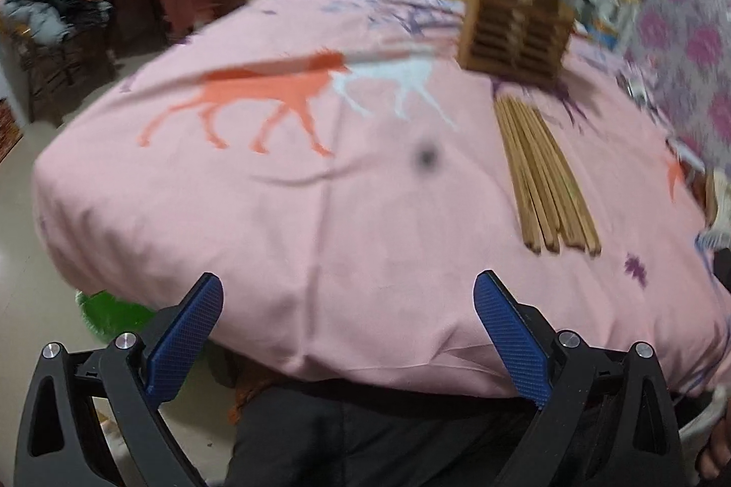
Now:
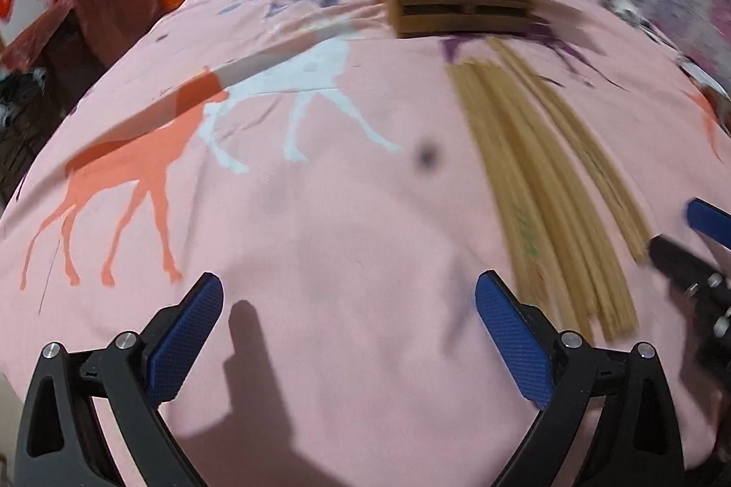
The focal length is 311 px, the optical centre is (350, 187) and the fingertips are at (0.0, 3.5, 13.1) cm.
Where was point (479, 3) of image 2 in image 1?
[521, 61]
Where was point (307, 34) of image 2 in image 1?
[403, 50]
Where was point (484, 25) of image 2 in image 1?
[520, 77]
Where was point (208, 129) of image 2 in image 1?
[340, 86]
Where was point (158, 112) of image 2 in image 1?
[292, 65]
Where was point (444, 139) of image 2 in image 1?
[485, 132]
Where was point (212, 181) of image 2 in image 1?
[349, 115]
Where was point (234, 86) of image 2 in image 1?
[352, 66]
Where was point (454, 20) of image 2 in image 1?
[502, 68]
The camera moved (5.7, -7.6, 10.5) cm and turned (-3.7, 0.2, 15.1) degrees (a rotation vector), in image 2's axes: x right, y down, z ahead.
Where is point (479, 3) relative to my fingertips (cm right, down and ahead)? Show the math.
Match in image 1: (521, 61)
Lens distortion: too large to triangulate
Estimated depth ≈ 22.9 cm
Right of the camera ≈ 11.8 cm
Down from the camera ≈ -16.8 cm
Offset = (right, down, depth) − fingertips = (11.8, -16.8, 22.9) − (0.0, 3.5, 13.1) = (11.8, -20.3, 9.8) cm
Between the fingers? no
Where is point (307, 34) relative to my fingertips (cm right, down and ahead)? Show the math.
Match in image 1: (403, 50)
Lens distortion: too large to triangulate
Estimated depth ≈ 26.4 cm
Right of the camera ≈ -4.1 cm
Down from the camera ≈ -14.4 cm
Offset = (right, down, depth) − fingertips = (-4.1, -14.4, 26.4) − (0.0, 3.5, 13.1) = (-4.1, -17.9, 13.3) cm
Between the fingers? no
